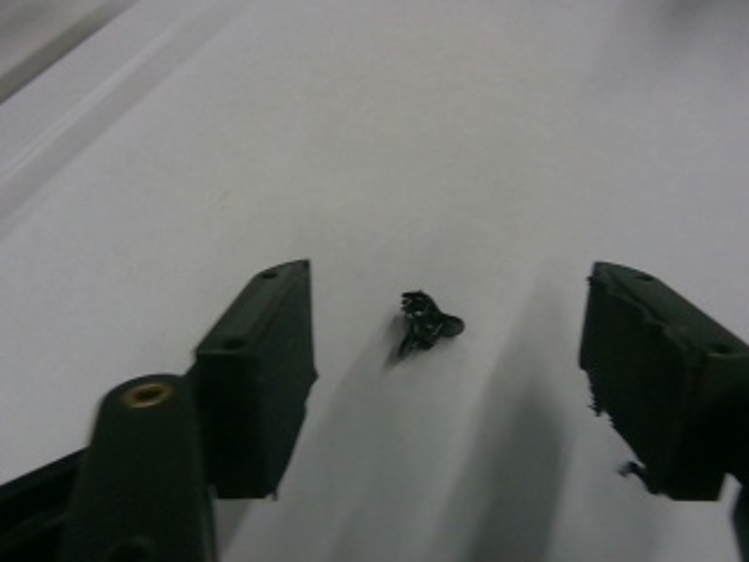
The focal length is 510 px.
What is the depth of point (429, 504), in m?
0.105
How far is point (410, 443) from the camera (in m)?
0.111
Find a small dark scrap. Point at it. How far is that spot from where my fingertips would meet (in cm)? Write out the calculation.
Where the fingertips would meet: pixel (445, 315), depth ≈ 11.4 cm
Small dark scrap: pixel (431, 324), depth ≈ 11.9 cm
Forward = object depth - fingertip depth = 11.9 - 11.4 = 0.5 cm
Right of the fingertips ≈ -0.3 cm
Down from the fingertips ≈ 0.3 cm
Distance = sqrt(forward^2 + right^2 + down^2) = sqrt(0.5^2 + (-0.3)^2 + 0.3^2) = 0.7 cm
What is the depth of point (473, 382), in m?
0.118
